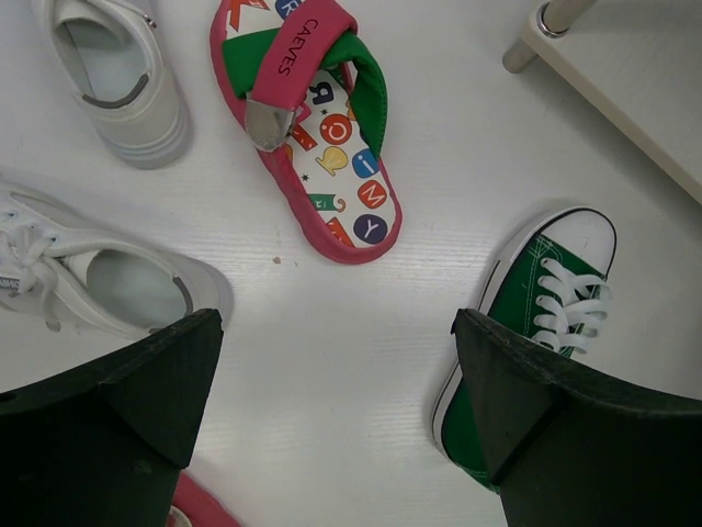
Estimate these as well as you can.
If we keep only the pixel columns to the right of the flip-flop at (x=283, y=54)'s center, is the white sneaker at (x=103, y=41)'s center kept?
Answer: No
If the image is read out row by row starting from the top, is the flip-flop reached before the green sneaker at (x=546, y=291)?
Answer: Yes
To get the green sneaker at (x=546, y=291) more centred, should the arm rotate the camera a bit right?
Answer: Yes
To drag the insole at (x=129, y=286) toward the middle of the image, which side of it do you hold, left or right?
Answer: Right
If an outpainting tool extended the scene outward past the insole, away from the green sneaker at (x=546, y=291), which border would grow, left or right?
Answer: Left
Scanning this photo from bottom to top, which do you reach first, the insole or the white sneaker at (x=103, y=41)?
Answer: The insole
